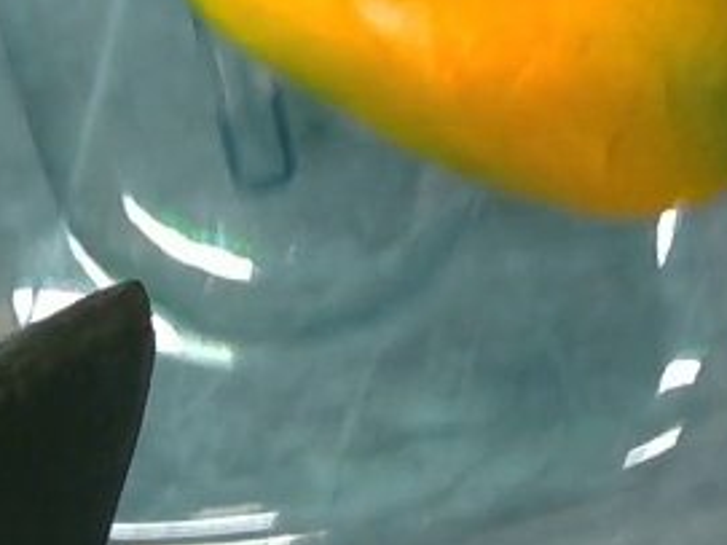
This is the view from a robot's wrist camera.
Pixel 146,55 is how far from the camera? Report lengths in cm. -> 22.6 centimeters
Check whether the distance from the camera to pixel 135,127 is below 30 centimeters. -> yes
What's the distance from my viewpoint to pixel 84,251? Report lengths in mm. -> 244 millimeters
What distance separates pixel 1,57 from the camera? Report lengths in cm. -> 22.8 centimeters
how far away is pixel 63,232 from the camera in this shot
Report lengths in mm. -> 242 millimeters
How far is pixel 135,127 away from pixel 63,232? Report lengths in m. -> 0.030 meters
